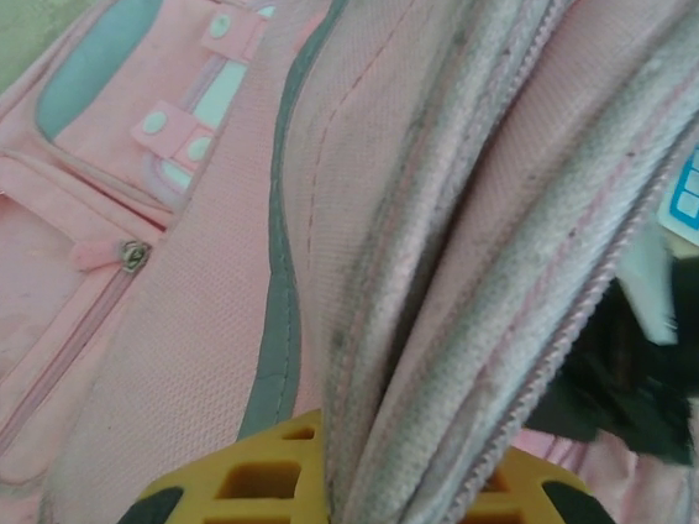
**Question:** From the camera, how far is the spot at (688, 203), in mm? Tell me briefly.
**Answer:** In camera coordinates, the spot at (688, 203) has a depth of 364mm.

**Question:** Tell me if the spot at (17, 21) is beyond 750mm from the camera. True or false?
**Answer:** false

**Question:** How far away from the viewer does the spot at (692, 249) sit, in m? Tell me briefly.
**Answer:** Seen from the camera, the spot at (692, 249) lies at a depth of 0.35m.

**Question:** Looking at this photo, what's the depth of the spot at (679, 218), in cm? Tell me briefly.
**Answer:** The distance from the camera to the spot at (679, 218) is 36cm.

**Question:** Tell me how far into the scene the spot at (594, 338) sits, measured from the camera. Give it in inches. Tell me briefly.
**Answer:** Looking through the camera, the spot at (594, 338) is about 7in away.

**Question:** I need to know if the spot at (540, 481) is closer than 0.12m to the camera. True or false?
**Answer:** true

